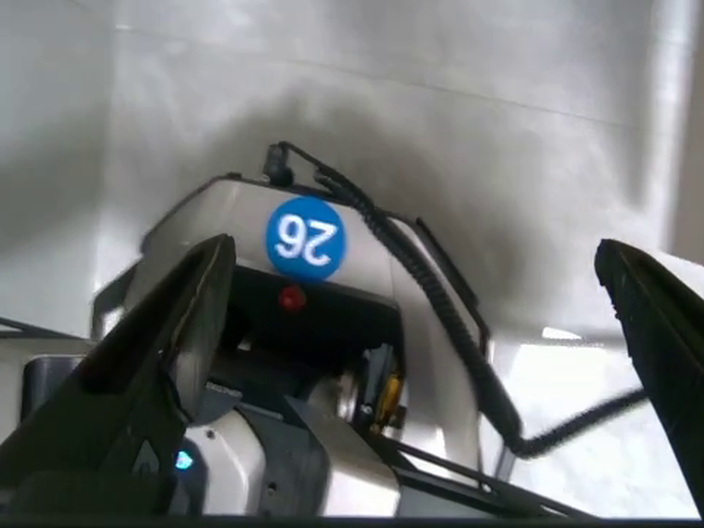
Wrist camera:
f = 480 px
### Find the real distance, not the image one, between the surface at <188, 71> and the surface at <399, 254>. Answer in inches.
21.9 inches.

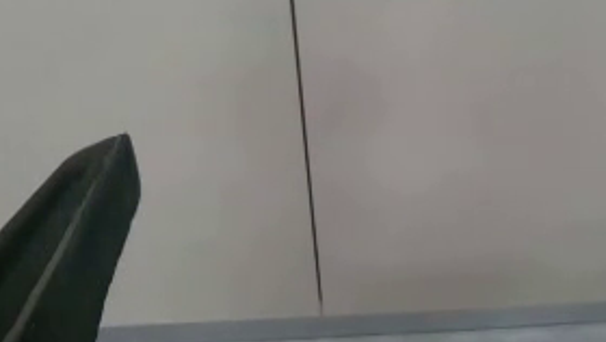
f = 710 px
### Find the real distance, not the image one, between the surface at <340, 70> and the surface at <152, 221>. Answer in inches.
9.6 inches.

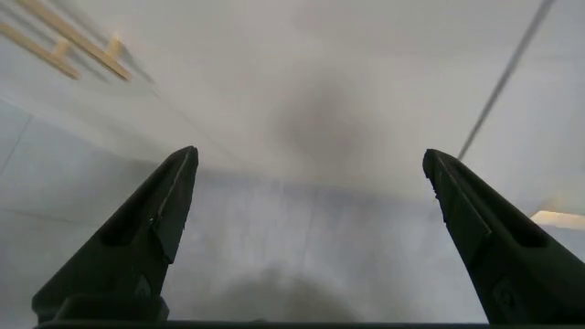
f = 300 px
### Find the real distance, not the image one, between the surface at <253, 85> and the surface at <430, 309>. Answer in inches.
24.3 inches.

